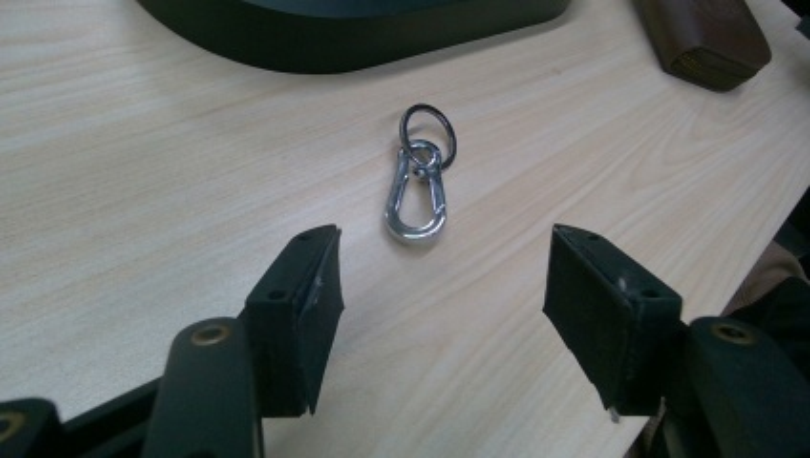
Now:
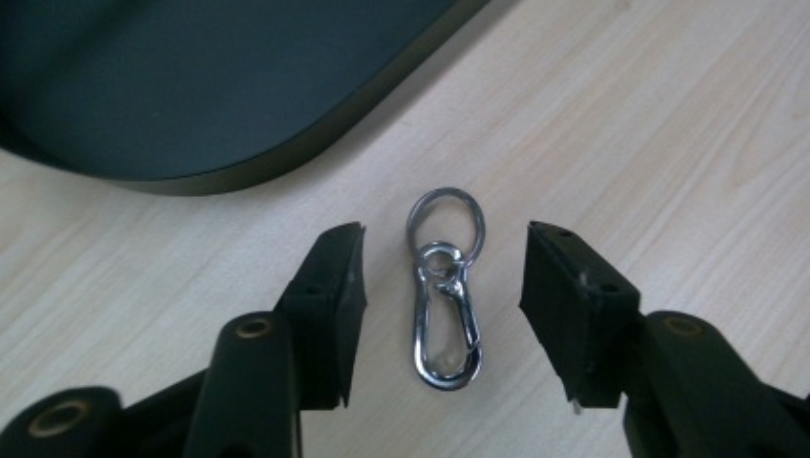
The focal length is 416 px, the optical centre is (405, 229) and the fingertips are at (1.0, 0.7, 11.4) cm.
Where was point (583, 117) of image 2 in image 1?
[530, 116]
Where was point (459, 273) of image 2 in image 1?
[434, 166]
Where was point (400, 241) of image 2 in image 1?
[391, 139]
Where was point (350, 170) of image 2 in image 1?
[361, 89]
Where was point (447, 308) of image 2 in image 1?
[419, 190]
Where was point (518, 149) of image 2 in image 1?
[484, 118]
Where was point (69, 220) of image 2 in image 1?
[129, 41]
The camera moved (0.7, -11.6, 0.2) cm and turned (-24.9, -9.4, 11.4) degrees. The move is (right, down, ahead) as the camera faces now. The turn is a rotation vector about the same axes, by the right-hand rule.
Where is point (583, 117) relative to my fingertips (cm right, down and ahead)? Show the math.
Match in image 1: (530, 116)
Lens distortion: small
With the camera's turn undone = (530, 116) rotated by (24.9, 9.4, -11.4) degrees = (602, -184)
Shift in y = -184 - 117 = -301 px
Pixels from centre = -184 - 229 = -413 px
Depth = (focal length * move down - pixels from centre * move ahead) / shift = (416 * (-11.6) - (-413) * 0.2) / (-301) = (-4825.6 - (-82.6)) / (-301) = -4743 / (-301) = 15.8 cm
Right of the camera = (x - centre x) * depth / focal length = (583 - 405) * 15.8 / 416 = 6.8 cm
Down from the camera = (y - centre y) * depth / focal length = (117 - 229) * 15.8 / 416 = -4.3 cm
From the fingertips = (right, down, depth) - fingertips = (6.8, -4.3, 15.8) - (1.0, 0.7, 11.4) = (5.8, -5.0, 4.4) cm
If I closed now, would that point be between the fingertips? no
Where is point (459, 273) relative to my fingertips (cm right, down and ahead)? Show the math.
Match in image 1: (434, 166)
Lens distortion: small
With the camera's turn undone = (434, 166) rotated by (24.9, 9.4, -11.4) degrees = (480, -64)
Shift in y = -64 - 273 = -337 px
Pixels from centre = -64 - 229 = -293 px
Depth = (focal length * move down - pixels from centre * move ahead) / shift = (416 * (-11.6) - (-293) * 0.2) / (-337) = (-4825.6 - (-58.6)) / (-337) = -4767 / (-337) = 14.1 cm
Right of the camera = (x - centre x) * depth / focal length = (459 - 405) * 14.1 / 416 = 1.8 cm
Down from the camera = (y - centre y) * depth / focal length = (273 - 229) * 14.1 / 416 = 1.5 cm
From the fingertips = (right, down, depth) - fingertips = (1.8, 1.5, 14.1) - (1.0, 0.7, 11.4) = (0.8, 0.8, 2.7) cm
If I closed now, would that point be between the fingertips? no
